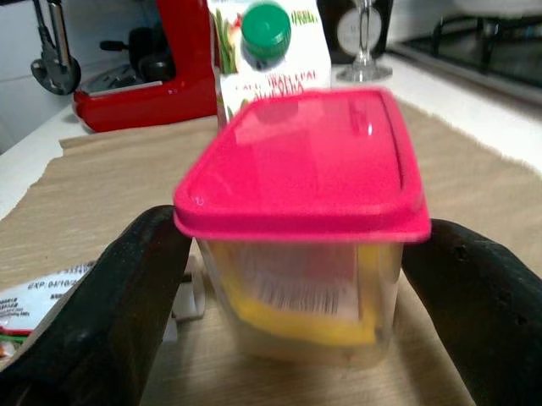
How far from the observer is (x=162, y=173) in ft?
0.838

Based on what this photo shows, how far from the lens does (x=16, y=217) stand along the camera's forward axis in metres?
0.230

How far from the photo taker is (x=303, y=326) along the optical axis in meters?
0.102

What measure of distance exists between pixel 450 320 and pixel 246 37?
0.172 m

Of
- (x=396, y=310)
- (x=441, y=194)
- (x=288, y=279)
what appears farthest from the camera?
(x=441, y=194)

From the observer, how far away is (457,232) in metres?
0.081

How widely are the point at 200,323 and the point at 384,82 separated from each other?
0.339 m

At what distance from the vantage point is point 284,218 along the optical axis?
0.234 feet

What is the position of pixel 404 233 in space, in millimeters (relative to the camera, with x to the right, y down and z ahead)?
(27, 7, 68)

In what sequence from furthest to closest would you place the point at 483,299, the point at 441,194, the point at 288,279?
the point at 441,194 > the point at 288,279 > the point at 483,299

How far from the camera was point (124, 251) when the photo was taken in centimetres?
7.1

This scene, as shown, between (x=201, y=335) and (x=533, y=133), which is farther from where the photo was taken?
(x=533, y=133)

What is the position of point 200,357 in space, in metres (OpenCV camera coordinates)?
(-0.024, 0.055, 0.120)

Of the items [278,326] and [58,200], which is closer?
[278,326]

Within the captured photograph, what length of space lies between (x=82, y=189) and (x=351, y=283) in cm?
23.0

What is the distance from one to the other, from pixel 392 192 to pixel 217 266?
2.02 inches

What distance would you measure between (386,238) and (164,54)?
13.97 inches

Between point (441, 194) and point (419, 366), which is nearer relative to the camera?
point (419, 366)

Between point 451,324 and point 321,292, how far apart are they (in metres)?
0.032

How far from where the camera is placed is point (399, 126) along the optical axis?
0.106m

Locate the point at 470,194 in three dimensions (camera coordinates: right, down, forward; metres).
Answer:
(0.103, -0.003, 0.175)

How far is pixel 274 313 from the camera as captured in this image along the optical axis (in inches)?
3.99

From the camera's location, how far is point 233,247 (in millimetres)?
89
